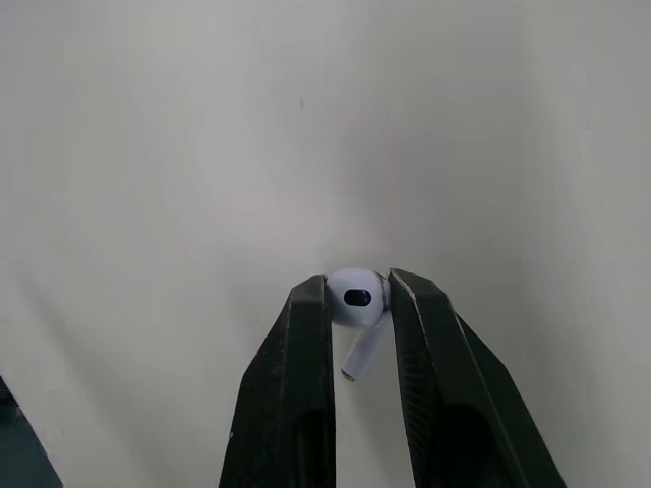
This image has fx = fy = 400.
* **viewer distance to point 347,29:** 10.4cm.
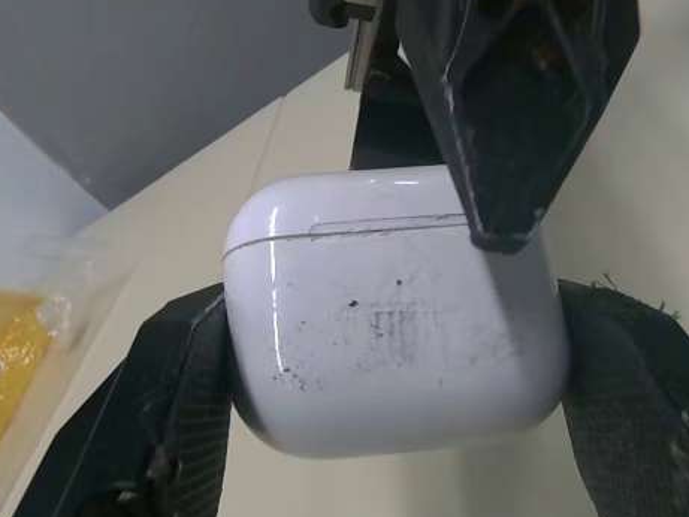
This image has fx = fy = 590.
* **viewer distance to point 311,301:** 8.3cm.
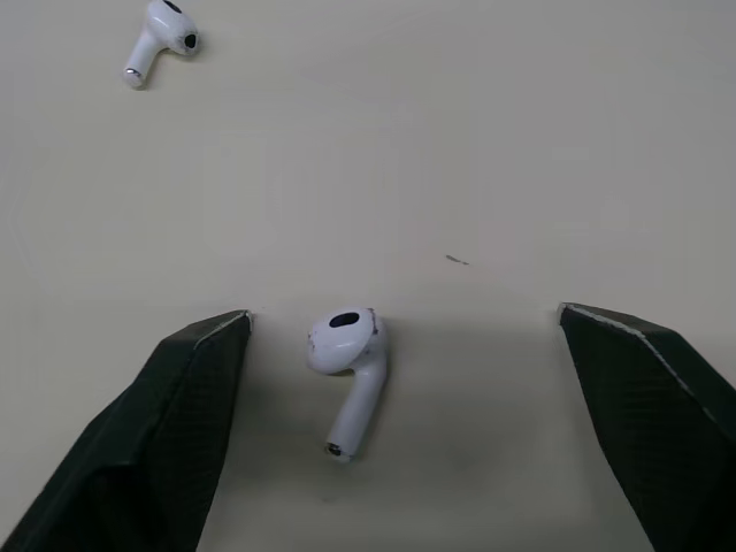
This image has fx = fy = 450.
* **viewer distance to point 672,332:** 7.3cm.
